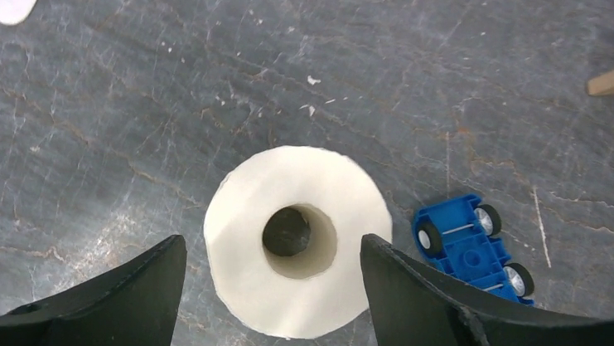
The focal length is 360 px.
Q: Suppose a calibration error shifted a marker from the bare white roll at (294, 296) to the blue toy car at (455, 226). In which direction is the shift, right or left?
A: right
Q: If a second camera were placed far out along the first camera's view direction, facing back at it, which object would it see as closer, the blue toy car at (455, 226) or the bare white roll at (294, 296)?
A: the blue toy car
Q: A time-of-flight sensor at the camera times light round trips. Which gives the longer round trip: the blue toy car at (455, 226) or the bare white roll at (294, 296)?
A: the blue toy car
Q: Would a gripper moving from the bare white roll at (294, 296) to the blue toy car at (455, 226) need to go leftward in the frame?
A: no
